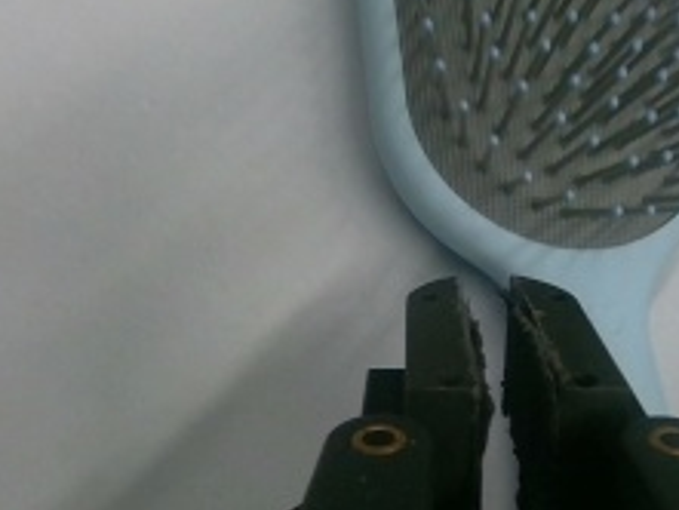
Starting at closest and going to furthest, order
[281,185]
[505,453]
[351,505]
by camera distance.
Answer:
[351,505] < [505,453] < [281,185]

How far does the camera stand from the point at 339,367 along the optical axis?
0.126m

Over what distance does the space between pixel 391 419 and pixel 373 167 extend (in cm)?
7.4

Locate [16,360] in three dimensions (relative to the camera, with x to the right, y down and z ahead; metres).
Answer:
(-0.055, 0.018, 0.121)

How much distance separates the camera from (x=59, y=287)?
0.126 meters

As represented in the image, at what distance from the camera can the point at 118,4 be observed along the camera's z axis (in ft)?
0.478

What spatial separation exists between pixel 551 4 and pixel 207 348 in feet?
0.305

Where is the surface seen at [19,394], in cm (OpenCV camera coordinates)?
(-5.4, 2.4, 11.9)

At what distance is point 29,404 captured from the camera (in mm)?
119

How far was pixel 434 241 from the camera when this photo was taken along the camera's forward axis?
0.409 ft

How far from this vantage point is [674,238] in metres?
0.131

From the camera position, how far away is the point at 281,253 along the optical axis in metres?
0.132

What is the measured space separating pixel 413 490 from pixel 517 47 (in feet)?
0.304

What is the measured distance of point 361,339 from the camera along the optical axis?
0.419 ft

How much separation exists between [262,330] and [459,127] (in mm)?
52

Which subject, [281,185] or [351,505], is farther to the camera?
[281,185]

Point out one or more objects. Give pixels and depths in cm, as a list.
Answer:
- pale-blue plastic paddle hairbrush (576, 75): 12.5 cm

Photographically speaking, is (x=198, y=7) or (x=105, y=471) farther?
(x=198, y=7)
